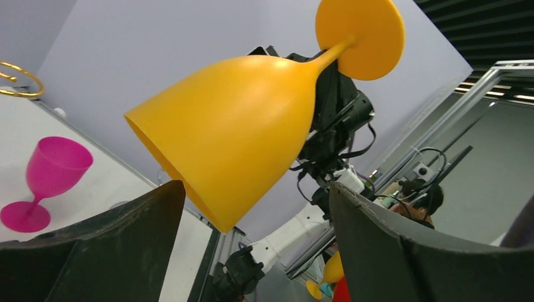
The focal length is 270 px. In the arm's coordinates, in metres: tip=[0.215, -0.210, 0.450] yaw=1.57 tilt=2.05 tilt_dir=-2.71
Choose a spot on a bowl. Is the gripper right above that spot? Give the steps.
Bowl: at (239, 126)
Where the gripper would land: (256, 185)
Gap right in the picture: about -0.027 m
Gap up in the picture: about -0.016 m (as if seen from straight overhead; perspective puts the point's pixel above the landing spot)
Picture right, in the arm's axes = (cos(yaw), sin(yaw)) = (cos(1.57), sin(1.57)) = (0.001, 1.000)
Picture up, in the arm's axes = (-sin(yaw), cos(yaw)) = (-1.000, 0.001)
Move = gap right * picture right + gap up * picture up = -0.027 * (0.001, 1.000) + (-0.016) * (-1.000, 0.001) = (0.016, -0.027) m
Goal = tip + move = (0.215, -0.210) + (0.016, -0.027) = (0.231, -0.237) m
Distance to move = sqrt(0.016^2 + (-0.027)^2) = 0.031 m
Lined up (within 0.02 m)? 0.031 >= 0.02, so no
